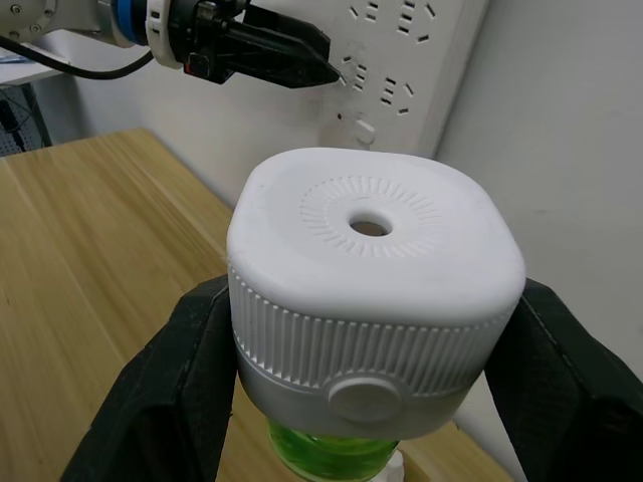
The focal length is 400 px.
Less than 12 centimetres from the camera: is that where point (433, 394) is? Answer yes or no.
Yes.

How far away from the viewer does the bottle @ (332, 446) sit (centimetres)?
8.7 centimetres.

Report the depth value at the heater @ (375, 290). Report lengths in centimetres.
6.3 centimetres.

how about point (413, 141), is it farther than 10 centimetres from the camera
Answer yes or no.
Yes.

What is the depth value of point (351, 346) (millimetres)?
64 millimetres.

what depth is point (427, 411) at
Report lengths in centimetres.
7.6 centimetres.

